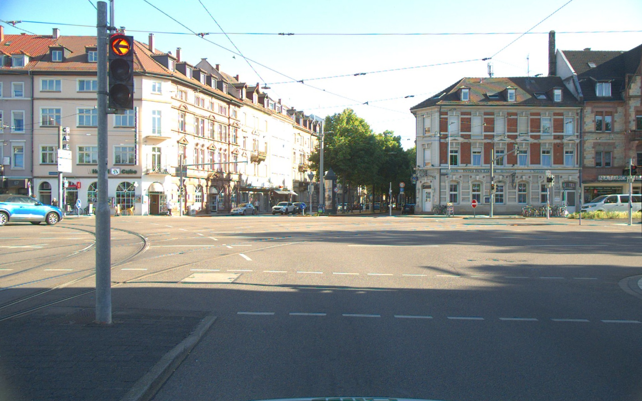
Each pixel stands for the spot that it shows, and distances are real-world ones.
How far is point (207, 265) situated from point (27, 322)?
17.6 ft

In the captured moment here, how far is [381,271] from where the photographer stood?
11016 mm

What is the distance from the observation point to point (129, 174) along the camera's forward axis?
57155 mm

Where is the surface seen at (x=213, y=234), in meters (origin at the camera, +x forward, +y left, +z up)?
(21.14, 4.41, -1.40)

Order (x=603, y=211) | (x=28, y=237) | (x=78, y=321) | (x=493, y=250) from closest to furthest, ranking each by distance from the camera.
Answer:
(x=78, y=321) → (x=493, y=250) → (x=28, y=237) → (x=603, y=211)

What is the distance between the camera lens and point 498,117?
191 ft

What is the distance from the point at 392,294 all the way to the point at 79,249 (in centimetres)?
1049

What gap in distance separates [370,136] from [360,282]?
6060cm

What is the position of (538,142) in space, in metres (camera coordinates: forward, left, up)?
(58.09, -22.87, 5.63)

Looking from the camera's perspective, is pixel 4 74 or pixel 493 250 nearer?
pixel 493 250

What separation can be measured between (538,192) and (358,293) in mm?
54397

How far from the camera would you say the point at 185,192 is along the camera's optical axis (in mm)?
62591

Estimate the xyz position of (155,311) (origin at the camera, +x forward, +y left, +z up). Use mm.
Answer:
(6913, 2183, -1394)

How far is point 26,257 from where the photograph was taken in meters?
12.9

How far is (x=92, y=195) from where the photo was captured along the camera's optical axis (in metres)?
57.3

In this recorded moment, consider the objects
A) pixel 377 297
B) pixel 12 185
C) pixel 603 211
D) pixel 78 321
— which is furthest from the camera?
pixel 12 185

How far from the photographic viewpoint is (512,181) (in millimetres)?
57918

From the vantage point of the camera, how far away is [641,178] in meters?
56.7

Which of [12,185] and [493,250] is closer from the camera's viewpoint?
[493,250]

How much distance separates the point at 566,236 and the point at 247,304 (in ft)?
57.4

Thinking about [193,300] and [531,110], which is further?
[531,110]

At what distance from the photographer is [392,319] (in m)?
6.86

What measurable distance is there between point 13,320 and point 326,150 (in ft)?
207
